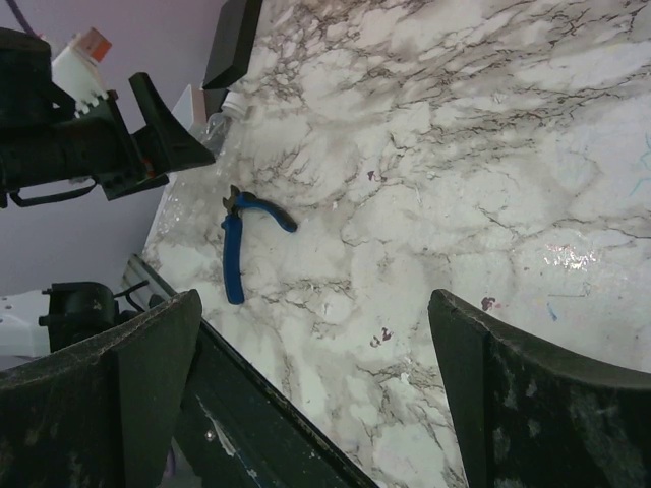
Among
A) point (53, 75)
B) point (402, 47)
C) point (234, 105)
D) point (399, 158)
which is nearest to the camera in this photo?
point (399, 158)

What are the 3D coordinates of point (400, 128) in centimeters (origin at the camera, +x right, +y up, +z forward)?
(5.9, 9.8, 32.9)

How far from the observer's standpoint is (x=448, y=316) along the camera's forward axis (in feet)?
0.410

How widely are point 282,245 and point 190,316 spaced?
27.3 centimetres

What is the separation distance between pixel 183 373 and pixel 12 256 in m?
0.714

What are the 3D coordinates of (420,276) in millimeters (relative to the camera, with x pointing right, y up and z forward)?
(64, -20, 280)

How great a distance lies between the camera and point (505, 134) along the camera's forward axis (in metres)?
0.259

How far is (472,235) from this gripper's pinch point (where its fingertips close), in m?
0.150

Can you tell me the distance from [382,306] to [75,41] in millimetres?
387

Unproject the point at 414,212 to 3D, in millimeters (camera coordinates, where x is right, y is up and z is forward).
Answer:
(64, 25, 297)

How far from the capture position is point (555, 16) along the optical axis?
9.97 inches

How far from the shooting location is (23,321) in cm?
42.3

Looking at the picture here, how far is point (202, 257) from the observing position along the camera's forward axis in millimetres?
539

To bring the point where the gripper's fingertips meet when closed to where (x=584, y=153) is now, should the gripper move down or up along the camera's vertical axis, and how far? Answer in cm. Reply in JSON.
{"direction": "up", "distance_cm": 7.2}

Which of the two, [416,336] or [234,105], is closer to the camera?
[416,336]

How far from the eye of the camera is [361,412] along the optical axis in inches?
11.32

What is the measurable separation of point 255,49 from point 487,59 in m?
0.407

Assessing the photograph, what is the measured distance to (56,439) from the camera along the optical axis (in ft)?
0.236

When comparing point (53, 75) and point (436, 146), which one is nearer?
point (436, 146)

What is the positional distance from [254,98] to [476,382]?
525 mm

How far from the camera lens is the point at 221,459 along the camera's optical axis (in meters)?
0.392

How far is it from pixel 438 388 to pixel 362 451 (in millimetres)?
77

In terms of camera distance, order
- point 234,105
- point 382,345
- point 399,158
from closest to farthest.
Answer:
1. point 382,345
2. point 399,158
3. point 234,105

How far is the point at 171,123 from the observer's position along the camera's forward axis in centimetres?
42.2

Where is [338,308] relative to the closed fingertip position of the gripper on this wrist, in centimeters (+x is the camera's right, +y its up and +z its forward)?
(1.4, -3.2, 18.2)

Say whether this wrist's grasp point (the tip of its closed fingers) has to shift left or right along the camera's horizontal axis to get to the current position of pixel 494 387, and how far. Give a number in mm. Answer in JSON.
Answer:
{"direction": "right", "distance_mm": 44}
